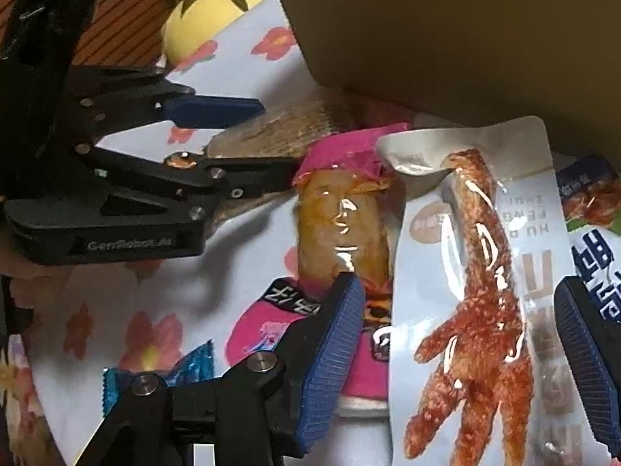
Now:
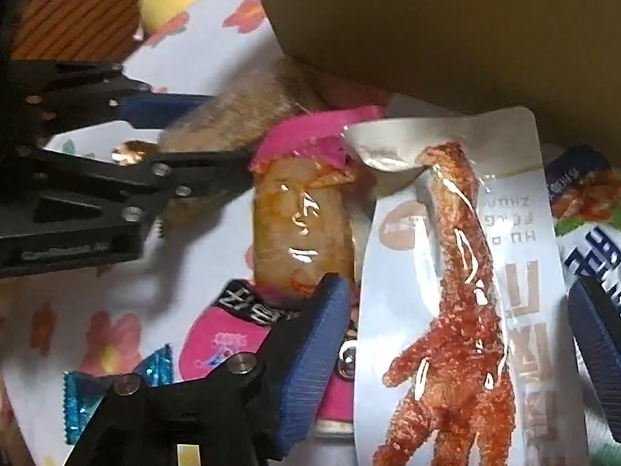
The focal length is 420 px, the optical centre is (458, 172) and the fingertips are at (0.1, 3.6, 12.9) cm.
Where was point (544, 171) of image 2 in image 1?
[555, 174]
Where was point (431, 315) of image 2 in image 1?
[457, 299]
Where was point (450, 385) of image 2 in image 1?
[475, 359]
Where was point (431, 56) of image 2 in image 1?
[453, 76]
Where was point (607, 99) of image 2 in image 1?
[611, 111]
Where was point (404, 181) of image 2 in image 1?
[430, 185]
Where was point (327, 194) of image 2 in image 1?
[364, 199]
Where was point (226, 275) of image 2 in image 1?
[270, 274]
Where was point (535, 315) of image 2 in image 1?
[550, 298]
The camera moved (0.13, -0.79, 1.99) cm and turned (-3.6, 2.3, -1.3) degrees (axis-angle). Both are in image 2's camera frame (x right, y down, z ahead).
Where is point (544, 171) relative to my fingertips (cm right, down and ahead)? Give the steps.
Match in image 1: (555, 174)
Lens distortion: small
Without the rotation = (555, 174) rotated by (3.6, -2.3, 1.3) degrees = (538, 150)
Parallax in y = 150 - 171 = -21 px
Pixels from centre = 150 - 172 = -22 px
Depth = (focal length · move down - pixels from centre · move ahead) / parallax = (420 · (-0.79) - (-22) · 1.99) / (-21) = (-331.8 - (-43.78)) / (-21) = -288.02 / (-21) = 13.7 cm
Right of the camera = (x - centre x) · depth / focal length = (544 - 458) · 13.7 / 420 = 2.8 cm
Down from the camera = (y - centre y) · depth / focal length = (171 - 172) · 13.7 / 420 = 0.0 cm
Offset = (right, down, depth) - fingertips = (2.8, 0.0, 13.7) - (0.1, 3.6, 12.9) = (2.7, -3.6, 0.8) cm
If I closed now, would that point be between the fingertips? no
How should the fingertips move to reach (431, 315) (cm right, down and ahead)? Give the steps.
Match in image 1: (457, 299)
Lens distortion: small
Without the rotation = (457, 299) rotated by (3.6, -2.3, 1.3) degrees = (438, 271)
Parallax in y = 271 - 315 = -44 px
Pixels from centre = 271 - 172 = 99 px
Depth = (focal length · move down - pixels from centre · move ahead) / parallax = (420 · (-0.79) - 99 · 1.99) / (-44) = (-331.8 - 197.01) / (-44) = -528.81 / (-44) = 12.0 cm
Right of the camera = (x - centre x) · depth / focal length = (431 - 458) · 12.0 / 420 = -0.8 cm
Down from the camera = (y - centre y) · depth / focal length = (315 - 172) · 12.0 / 420 = 4.1 cm
Offset = (right, down, depth) - fingertips = (-0.8, 4.1, 12.0) - (0.1, 3.6, 12.9) = (-0.9, 0.5, -0.9) cm
If I closed now, would that point be between the fingertips? yes
